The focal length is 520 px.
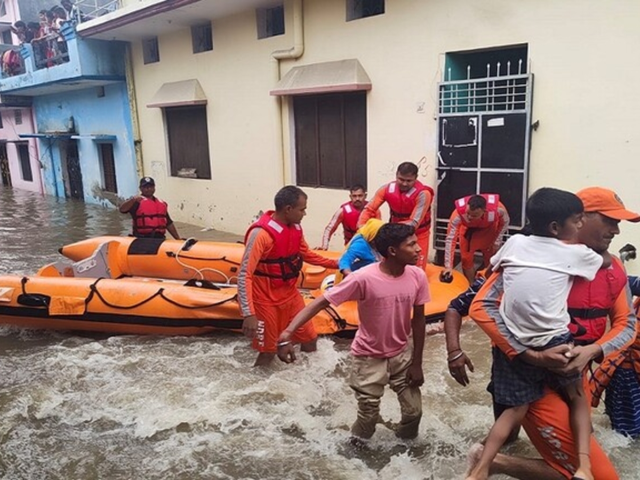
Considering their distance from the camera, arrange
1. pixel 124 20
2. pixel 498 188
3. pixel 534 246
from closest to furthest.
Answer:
1. pixel 534 246
2. pixel 498 188
3. pixel 124 20

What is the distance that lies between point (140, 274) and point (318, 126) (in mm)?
3447

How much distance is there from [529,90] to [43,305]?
17.3 feet

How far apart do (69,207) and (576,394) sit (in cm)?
1508

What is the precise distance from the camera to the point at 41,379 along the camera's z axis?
173 inches

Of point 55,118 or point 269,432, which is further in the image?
point 55,118

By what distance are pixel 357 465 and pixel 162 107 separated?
954 centimetres

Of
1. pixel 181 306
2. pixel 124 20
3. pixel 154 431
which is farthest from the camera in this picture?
pixel 124 20

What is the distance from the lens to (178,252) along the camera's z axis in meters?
6.23

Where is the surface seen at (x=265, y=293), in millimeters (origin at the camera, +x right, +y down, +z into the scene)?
(-386, 384, 3800)

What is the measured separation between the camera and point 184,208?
36.3 ft

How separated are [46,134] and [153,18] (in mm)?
8105

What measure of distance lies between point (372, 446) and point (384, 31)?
5.44 meters

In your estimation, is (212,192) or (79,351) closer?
(79,351)

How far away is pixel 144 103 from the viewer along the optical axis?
11.7m

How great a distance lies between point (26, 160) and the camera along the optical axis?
64.4 feet

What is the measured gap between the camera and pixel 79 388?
4189 mm

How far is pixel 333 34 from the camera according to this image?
292 inches

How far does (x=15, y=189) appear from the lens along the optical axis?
20.0 m

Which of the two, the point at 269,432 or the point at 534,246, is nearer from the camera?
the point at 534,246

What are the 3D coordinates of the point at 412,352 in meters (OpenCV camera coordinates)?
(0.51, 0.62, 2.84)

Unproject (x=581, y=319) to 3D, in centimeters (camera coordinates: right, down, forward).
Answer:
(107, 33, 206)

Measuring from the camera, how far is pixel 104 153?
1414 cm
